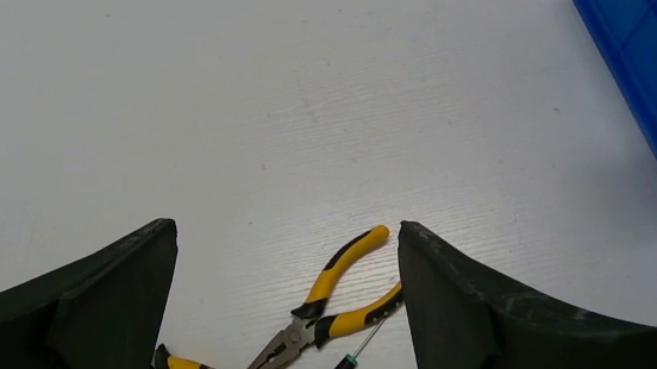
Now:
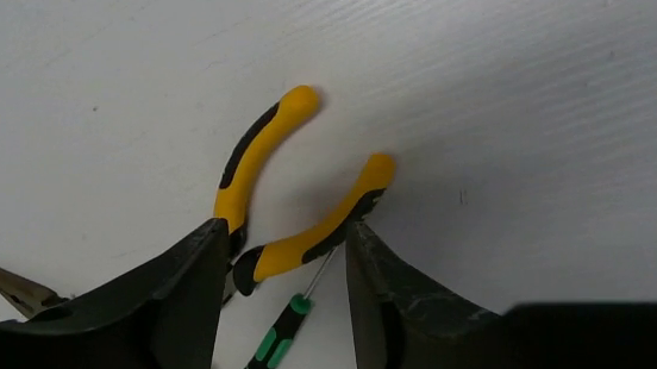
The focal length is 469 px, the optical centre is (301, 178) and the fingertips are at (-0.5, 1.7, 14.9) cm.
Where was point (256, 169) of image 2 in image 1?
[347, 265]
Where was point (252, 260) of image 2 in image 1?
[330, 321]
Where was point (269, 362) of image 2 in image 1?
out of view
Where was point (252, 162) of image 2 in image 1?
[347, 260]
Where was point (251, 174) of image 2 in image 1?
[344, 267]
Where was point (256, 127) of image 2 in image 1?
[355, 240]
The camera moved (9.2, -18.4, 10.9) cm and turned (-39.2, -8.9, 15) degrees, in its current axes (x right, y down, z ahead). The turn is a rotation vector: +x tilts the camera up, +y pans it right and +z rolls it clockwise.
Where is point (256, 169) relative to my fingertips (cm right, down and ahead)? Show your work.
Match in image 1: (347, 265)
Lens distortion: small
Without the rotation = (347, 265) rotated by (39.2, 8.9, -15) degrees = (412, -108)
Shift in y = -108 − 169 = -277 px
Pixels from centre = -108 − 178 = -286 px
Depth = (focal length × move down − pixels from centre × move ahead) / shift = (469 × (-18.4) − (-286) × 10.9) / (-277) = (-8629.6 − (-3117.4)) / (-277) = -5512.2 / (-277) = 19.9 cm
Right of the camera = (x − centre x) × depth / focal length = (256 − 301) × 19.9 / 469 = -1.9 cm
Down from the camera = (y − centre y) × depth / focal length = (169 − 178) × 19.9 / 469 = -0.4 cm
Offset = (right, down, depth) − fingertips = (-1.9, -0.4, 19.9) − (-0.5, 1.7, 14.9) = (-1.4, -2.1, 5.0) cm
Between the fingers? no
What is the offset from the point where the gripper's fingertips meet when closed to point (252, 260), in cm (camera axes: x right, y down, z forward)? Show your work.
Match in image 1: (330, 321)
Lens distortion: small
Without the rotation = (330, 321) rotated by (39.2, 8.9, -15) degrees = (403, -36)
Shift in y = -36 − 260 = -296 px
Pixels from centre = -36 − 178 = -214 px
Depth = (focal length × move down − pixels from centre × move ahead) / shift = (469 × (-18.4) − (-214) × 10.9) / (-296) = (-8629.6 − (-2332.6)) / (-296) = -6297 / (-296) = 21.3 cm
Right of the camera = (x − centre x) × depth / focal length = (252 − 301) × 21.3 / 469 = -2.2 cm
Down from the camera = (y − centre y) × depth / focal length = (260 − 178) × 21.3 / 469 = 3.7 cm
Offset = (right, down, depth) − fingertips = (-2.2, 3.7, 21.3) − (-0.5, 1.7, 14.9) = (-1.7, 2.0, 6.4) cm
Between the fingers? no
